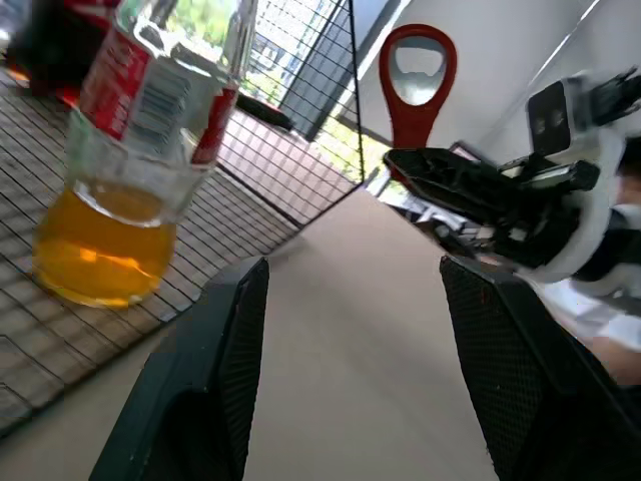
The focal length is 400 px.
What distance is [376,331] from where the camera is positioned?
299mm

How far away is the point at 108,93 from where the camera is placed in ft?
0.475

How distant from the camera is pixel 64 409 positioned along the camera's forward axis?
0.134 m

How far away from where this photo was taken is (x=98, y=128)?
0.149 metres

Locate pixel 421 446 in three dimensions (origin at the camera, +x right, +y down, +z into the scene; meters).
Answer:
(0.056, 0.117, 0.223)

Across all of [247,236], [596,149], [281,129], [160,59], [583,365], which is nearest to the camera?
[583,365]

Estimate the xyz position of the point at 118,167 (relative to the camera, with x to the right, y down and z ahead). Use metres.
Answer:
(-0.080, -0.029, 0.155)

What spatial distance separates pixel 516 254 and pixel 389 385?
11.3 centimetres

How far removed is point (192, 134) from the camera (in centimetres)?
15.8

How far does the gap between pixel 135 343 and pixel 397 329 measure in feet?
0.674

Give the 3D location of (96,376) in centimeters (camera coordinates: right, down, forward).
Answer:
(-8.6, 5.2, 15.0)

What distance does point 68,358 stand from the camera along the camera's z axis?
0.149 m

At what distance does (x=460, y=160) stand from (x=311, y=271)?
0.145 metres

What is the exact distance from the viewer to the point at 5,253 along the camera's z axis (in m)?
0.175

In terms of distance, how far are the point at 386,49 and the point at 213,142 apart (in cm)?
11.8

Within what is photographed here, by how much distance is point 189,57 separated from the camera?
0.145 metres

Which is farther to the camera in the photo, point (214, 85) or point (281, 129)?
point (281, 129)

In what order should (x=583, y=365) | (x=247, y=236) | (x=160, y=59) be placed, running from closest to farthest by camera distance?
(x=583, y=365) < (x=160, y=59) < (x=247, y=236)

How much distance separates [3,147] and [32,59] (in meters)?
0.086

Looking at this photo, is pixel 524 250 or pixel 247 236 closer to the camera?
pixel 524 250

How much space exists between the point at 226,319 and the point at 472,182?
20.1 centimetres

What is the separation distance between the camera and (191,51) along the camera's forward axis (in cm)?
14.5
